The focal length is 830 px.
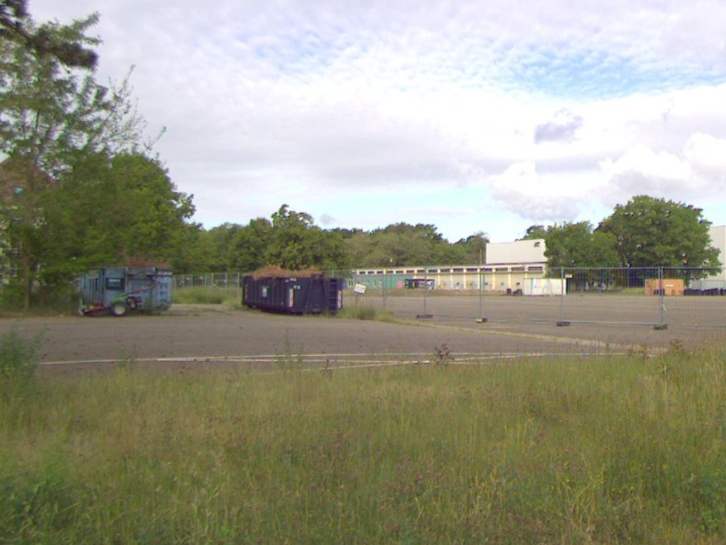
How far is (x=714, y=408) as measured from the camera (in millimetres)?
6303

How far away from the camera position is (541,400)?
26.1 ft

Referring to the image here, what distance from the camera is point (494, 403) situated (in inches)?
309

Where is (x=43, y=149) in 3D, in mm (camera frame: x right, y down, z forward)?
(-9865, -3695, 27477)

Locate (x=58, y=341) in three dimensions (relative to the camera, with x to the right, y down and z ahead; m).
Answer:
(-5.46, 1.19, 15.94)

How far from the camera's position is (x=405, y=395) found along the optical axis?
8.11 m

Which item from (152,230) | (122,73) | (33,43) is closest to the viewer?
(33,43)

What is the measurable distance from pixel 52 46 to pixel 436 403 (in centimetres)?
878

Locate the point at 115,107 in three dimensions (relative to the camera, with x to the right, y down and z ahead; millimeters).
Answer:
(-8846, -5767, 31484)

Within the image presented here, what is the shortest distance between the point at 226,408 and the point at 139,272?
26156 mm

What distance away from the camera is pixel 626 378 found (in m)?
9.29

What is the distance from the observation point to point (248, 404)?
25.3 ft

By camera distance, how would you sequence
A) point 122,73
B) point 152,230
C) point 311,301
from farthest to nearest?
point 152,230
point 311,301
point 122,73

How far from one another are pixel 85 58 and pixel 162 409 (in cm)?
742

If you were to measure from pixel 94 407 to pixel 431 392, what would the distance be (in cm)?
305

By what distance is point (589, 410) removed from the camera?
307 inches

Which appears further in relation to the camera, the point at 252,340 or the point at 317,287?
the point at 317,287

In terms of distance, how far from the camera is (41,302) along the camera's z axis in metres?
29.9

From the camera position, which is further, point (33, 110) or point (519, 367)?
point (33, 110)

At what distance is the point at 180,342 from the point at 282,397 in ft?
26.3

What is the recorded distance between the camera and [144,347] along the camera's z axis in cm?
1461

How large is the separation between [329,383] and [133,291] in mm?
23172

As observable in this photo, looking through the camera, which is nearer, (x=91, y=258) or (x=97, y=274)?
(x=91, y=258)
